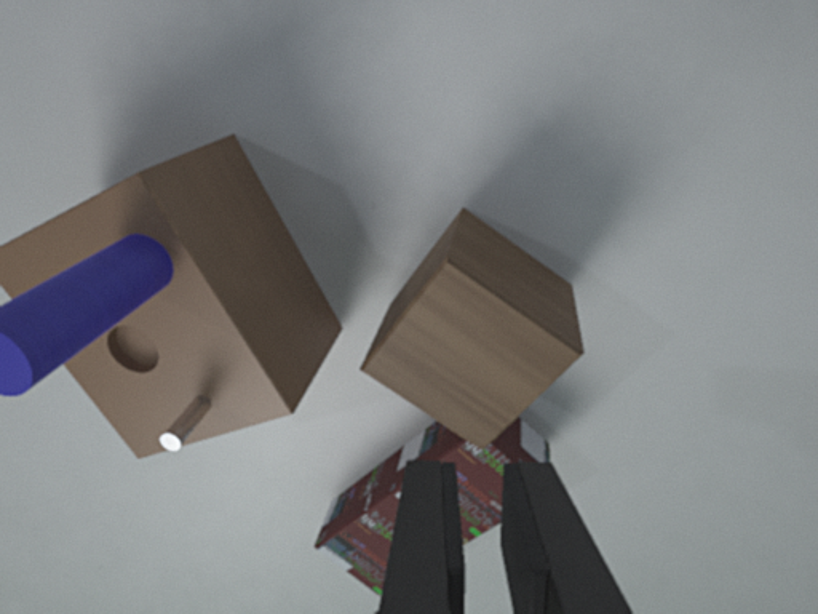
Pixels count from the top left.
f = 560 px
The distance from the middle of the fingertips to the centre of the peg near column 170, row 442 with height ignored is 8.9cm.
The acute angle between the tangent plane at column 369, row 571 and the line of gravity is 90 deg.
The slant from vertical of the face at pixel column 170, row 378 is 90 deg.
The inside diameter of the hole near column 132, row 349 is 1.6cm.
